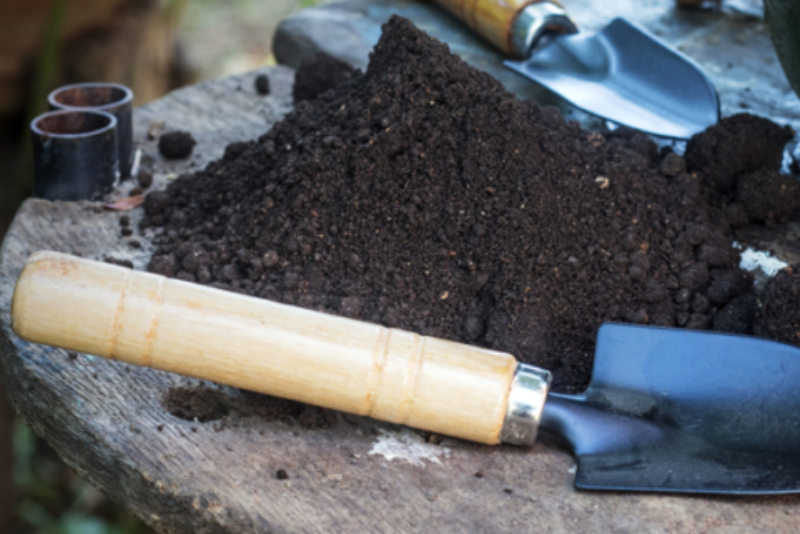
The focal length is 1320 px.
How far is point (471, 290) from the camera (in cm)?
42.3
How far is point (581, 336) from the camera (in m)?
0.421
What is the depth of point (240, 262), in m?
0.430
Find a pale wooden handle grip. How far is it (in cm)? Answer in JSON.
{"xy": [260, 346], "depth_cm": 35.7}
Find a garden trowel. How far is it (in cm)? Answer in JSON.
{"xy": [503, 398], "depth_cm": 36.7}
